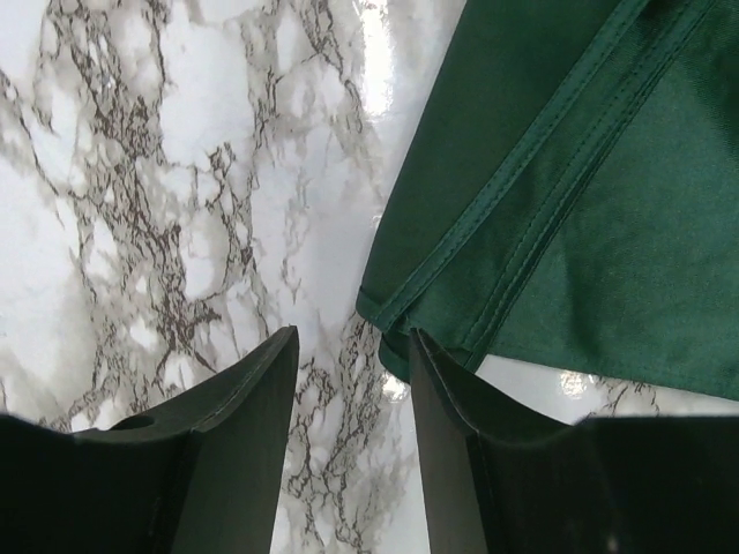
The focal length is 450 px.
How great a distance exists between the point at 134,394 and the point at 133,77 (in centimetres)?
14.2

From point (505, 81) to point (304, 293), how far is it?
0.376ft

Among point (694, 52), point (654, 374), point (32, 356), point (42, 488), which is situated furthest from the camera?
point (32, 356)

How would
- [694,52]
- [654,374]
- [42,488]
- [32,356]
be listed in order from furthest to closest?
1. [32,356]
2. [654,374]
3. [694,52]
4. [42,488]

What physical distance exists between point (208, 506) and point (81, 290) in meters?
0.182

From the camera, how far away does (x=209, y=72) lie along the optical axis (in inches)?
7.28

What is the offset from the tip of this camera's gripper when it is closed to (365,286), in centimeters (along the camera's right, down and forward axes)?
(0.3, -1.7, 3.4)

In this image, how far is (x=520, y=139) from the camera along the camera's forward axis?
16.1 centimetres

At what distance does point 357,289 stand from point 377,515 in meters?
0.108

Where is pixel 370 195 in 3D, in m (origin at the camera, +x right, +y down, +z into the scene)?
(-0.001, -0.036, 0.186)

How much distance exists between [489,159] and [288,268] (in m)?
0.093

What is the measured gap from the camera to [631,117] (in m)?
0.165

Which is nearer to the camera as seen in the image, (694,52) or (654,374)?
(694,52)

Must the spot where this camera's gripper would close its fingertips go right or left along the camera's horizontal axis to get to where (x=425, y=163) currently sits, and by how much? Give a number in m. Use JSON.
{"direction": "right", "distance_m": 0.026}

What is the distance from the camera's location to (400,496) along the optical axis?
207 millimetres

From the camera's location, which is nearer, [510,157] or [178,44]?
[510,157]

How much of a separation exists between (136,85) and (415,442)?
0.195m

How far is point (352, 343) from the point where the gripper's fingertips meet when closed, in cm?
4.9

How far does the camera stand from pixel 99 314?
0.208 meters

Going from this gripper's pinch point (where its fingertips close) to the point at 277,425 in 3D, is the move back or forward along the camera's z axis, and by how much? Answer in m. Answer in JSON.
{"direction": "back", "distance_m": 0.038}

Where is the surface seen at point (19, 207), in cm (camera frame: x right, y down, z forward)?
(-16.1, -3.4, 20.4)

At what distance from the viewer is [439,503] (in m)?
0.082

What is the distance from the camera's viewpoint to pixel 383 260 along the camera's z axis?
0.178 metres

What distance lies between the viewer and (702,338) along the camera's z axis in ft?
0.578

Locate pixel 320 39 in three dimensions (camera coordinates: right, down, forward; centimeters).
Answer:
(-2.1, -9.6, 17.8)

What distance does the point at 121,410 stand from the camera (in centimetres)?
21.5
